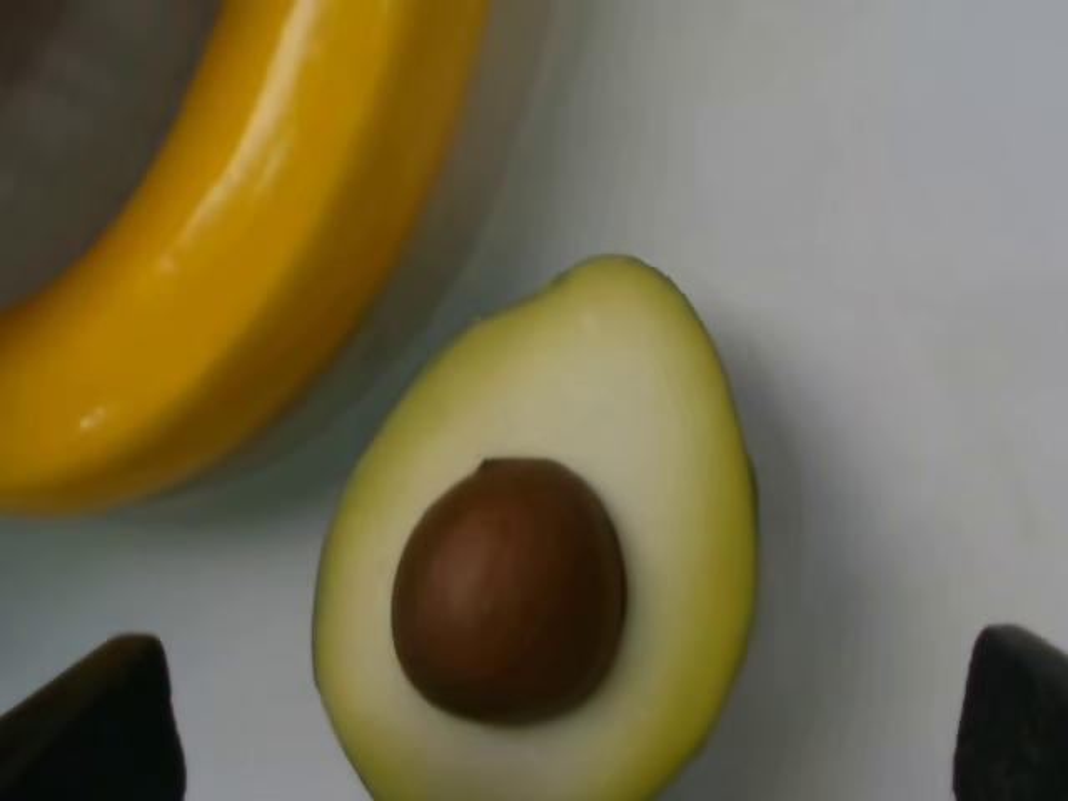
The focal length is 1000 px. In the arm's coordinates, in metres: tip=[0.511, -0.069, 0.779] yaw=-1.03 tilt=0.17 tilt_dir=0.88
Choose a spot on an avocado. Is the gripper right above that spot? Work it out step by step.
Avocado: pixel (541, 561)
Spot straight below the gripper: (570, 635)
Gap right in the picture ≈ -0.004 m
Gap up in the picture ≈ 0.009 m
Picture right, in the arm's axes = (cos(yaw), sin(yaw)) = (cos(-1.03), sin(-1.03)) = (0.515, -0.857)
Picture up, in the arm's axes = (-sin(yaw), cos(yaw)) = (0.857, 0.515)
Move = gap right · picture right + gap up · picture up = -0.004 · (0.515, -0.857) + 0.009 · (0.857, 0.515) = (0.006, 0.008) m
New position = tip + move = (0.511, -0.069) + (0.006, 0.008) = (0.517, -0.061) m
Distance to move = √(0.006² + 0.008²) = 0.010 m
Lined up (within 0.02 m)? 0.010 < 0.02, so yes
